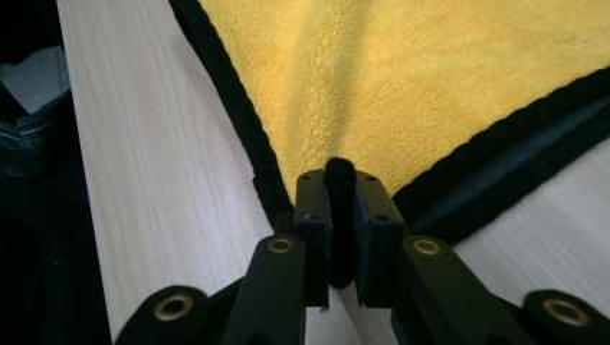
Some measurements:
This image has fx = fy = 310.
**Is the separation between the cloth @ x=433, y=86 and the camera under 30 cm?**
yes

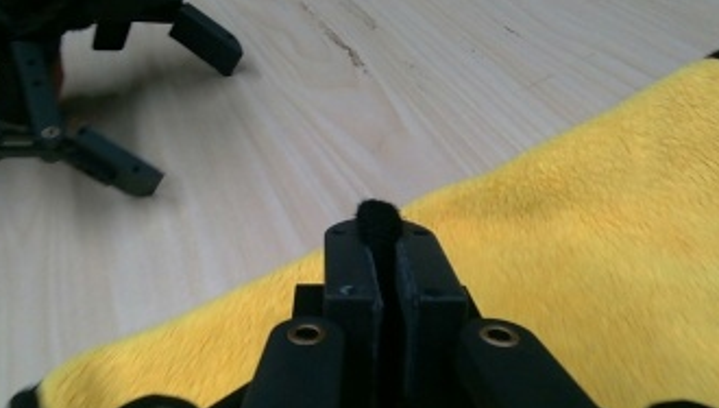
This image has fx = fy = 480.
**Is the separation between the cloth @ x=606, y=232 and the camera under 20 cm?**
yes

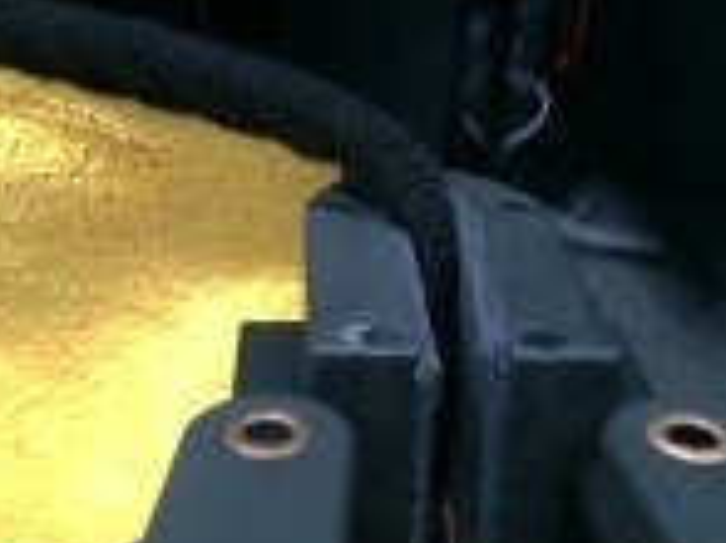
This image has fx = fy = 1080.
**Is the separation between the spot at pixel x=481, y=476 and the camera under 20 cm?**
yes

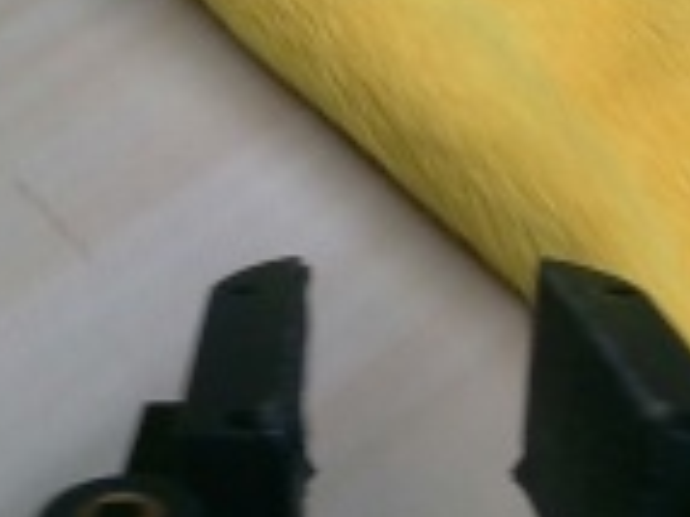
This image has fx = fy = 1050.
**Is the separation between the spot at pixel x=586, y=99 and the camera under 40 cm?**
yes

